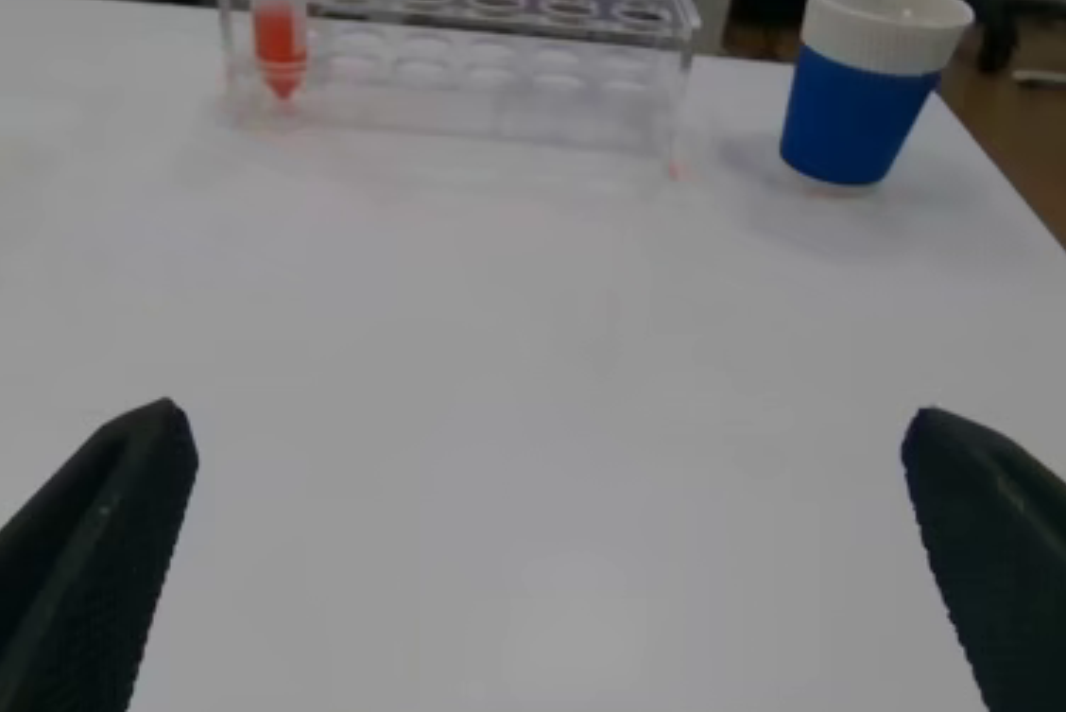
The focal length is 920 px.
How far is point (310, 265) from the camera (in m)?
0.402
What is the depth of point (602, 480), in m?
0.322
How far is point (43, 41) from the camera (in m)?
0.549
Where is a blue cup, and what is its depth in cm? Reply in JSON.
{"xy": [880, 24], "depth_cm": 41.9}
